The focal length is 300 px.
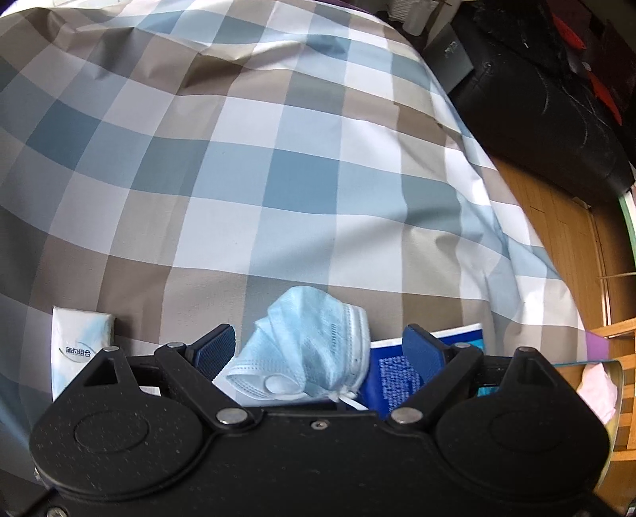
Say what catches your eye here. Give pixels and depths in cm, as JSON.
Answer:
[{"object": "crumpled blue face mask", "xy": [306, 350], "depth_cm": 14.7}, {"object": "table", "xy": [247, 159], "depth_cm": 25.1}]

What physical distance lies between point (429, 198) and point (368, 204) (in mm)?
64

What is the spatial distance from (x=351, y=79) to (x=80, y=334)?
37.6cm

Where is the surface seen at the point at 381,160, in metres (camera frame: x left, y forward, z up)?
(-0.061, 0.278, 0.097)

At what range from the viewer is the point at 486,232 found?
0.27 meters

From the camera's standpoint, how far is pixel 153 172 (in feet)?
0.76

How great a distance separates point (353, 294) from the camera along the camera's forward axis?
231mm

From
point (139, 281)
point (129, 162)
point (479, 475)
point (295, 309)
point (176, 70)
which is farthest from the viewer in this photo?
point (176, 70)

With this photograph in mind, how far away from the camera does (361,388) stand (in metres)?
0.16

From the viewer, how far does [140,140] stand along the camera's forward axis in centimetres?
23.4

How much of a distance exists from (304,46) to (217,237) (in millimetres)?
276

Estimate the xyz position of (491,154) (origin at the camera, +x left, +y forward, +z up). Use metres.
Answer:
(-0.624, 0.905, 0.382)

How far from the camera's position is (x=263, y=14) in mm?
317

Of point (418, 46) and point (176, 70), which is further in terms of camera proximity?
point (418, 46)

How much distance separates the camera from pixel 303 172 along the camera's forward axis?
257 mm

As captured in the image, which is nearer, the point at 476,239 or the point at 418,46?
the point at 476,239

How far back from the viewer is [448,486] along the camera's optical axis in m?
0.04

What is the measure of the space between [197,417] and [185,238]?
189 mm
